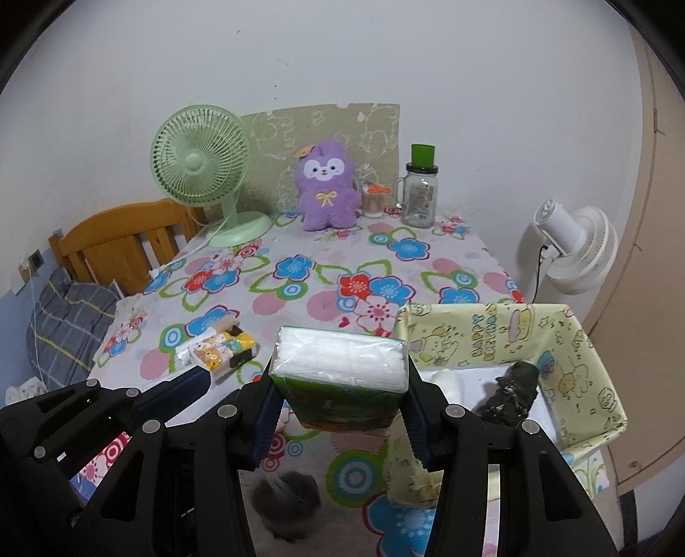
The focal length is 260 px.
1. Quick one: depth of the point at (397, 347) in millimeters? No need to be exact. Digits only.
100
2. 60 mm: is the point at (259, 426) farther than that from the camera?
yes
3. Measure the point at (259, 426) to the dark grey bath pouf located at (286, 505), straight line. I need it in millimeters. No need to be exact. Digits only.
177
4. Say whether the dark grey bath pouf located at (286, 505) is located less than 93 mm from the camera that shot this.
no
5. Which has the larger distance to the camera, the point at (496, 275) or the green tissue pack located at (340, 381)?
point at (496, 275)
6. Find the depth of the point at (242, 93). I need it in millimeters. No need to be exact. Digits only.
494
